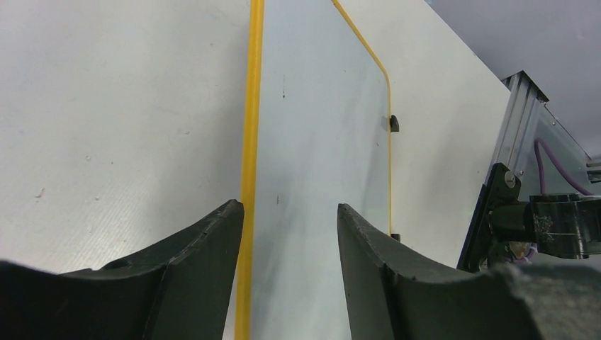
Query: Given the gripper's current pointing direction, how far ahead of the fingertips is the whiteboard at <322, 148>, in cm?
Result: 8.4 cm.
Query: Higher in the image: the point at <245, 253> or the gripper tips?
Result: The gripper tips.
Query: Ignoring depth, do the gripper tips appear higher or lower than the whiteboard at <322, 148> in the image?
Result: Lower.
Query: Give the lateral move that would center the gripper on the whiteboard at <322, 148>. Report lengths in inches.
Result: 0.9 in to the right.
